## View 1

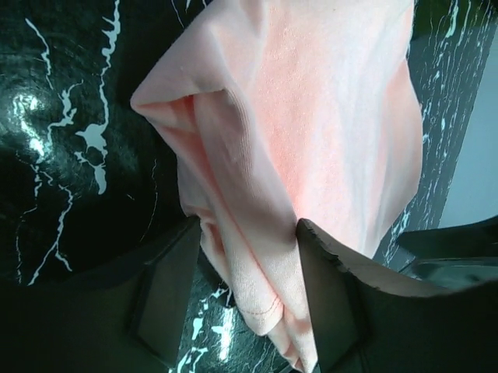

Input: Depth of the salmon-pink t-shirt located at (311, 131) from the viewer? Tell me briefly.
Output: About 16.1 centimetres from the camera.
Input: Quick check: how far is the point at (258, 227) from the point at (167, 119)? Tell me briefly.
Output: My estimate is 5.9 centimetres.
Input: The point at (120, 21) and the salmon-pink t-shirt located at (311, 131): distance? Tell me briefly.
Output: Estimated: 10.0 centimetres.
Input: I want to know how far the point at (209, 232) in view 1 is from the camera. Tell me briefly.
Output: Maybe 14.7 centimetres.
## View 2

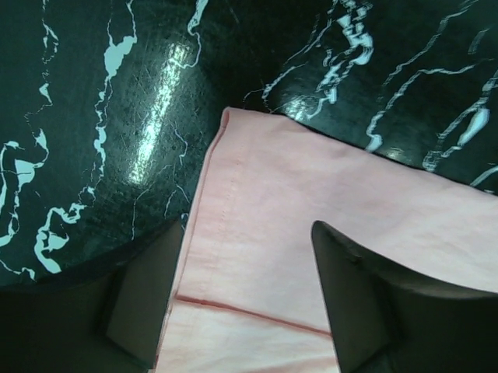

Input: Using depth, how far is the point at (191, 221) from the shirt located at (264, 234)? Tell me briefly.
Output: 5.8 centimetres
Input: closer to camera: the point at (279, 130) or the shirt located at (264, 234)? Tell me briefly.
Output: That's the point at (279, 130).
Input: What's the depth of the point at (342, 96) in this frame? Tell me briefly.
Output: Looks like 19.7 centimetres.
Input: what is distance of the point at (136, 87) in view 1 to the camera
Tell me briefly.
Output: Approximately 11.5 centimetres.
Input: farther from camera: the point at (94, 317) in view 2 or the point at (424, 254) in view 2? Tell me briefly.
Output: The point at (424, 254) in view 2 lies farther out.
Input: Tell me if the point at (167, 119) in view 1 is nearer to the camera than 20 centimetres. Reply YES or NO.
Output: YES
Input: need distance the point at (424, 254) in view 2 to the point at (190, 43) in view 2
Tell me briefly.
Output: 24.5 centimetres
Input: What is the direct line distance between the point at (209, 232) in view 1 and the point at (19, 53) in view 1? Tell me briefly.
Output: Around 9.7 centimetres, point to point.
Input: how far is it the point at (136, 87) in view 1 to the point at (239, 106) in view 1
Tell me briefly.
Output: Looks like 4.3 centimetres.
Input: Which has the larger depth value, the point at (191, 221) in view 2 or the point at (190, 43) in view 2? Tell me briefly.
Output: The point at (191, 221) in view 2, I'd say.
